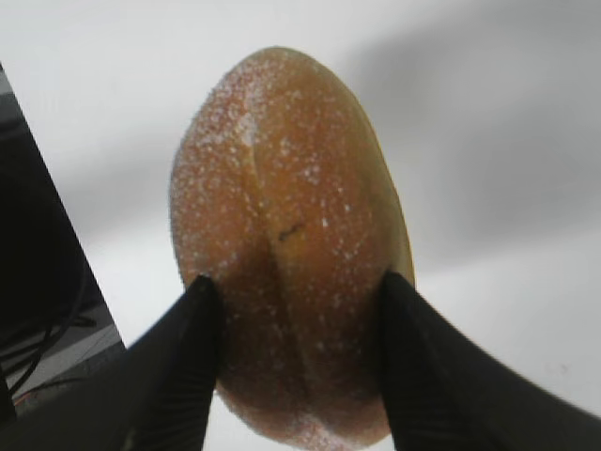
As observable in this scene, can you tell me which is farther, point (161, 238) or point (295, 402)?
point (161, 238)

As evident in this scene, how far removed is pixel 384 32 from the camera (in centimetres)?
21.5

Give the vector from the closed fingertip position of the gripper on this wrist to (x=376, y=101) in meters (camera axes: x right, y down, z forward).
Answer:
(0.037, -0.078, 0.103)

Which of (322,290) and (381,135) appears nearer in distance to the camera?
(322,290)

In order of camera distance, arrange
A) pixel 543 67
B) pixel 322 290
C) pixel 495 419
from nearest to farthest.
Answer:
pixel 495 419 < pixel 322 290 < pixel 543 67

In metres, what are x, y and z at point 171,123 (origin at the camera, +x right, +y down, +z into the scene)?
(-0.069, -0.044, 0.242)

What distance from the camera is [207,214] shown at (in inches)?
4.16

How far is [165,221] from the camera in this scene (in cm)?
25.6

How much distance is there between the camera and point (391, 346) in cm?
10.0

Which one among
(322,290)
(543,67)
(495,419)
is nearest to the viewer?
(495,419)

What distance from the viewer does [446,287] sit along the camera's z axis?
244 mm

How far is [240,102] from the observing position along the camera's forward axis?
0.343 feet

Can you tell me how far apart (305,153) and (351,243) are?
2.2 centimetres

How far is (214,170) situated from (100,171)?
0.175m

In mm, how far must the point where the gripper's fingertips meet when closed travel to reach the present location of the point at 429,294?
144

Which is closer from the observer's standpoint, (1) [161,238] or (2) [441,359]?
(2) [441,359]

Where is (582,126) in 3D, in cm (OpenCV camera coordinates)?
(12.9, -3.8, 21.4)

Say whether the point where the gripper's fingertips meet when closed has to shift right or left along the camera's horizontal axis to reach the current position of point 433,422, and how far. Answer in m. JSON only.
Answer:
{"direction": "right", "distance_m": 0.022}

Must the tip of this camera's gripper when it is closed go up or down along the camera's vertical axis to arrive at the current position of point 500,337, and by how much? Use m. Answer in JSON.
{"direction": "down", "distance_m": 0.043}

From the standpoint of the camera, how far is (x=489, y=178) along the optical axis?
0.742ft

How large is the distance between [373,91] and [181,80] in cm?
9.7

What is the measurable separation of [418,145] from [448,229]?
46mm

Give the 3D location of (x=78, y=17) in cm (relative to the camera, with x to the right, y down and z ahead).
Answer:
(-11.3, -9.6, 23.4)

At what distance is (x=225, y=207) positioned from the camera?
10.3 centimetres

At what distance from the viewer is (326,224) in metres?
0.100

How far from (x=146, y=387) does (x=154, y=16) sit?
20.5 centimetres

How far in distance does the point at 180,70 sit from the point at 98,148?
0.064 meters
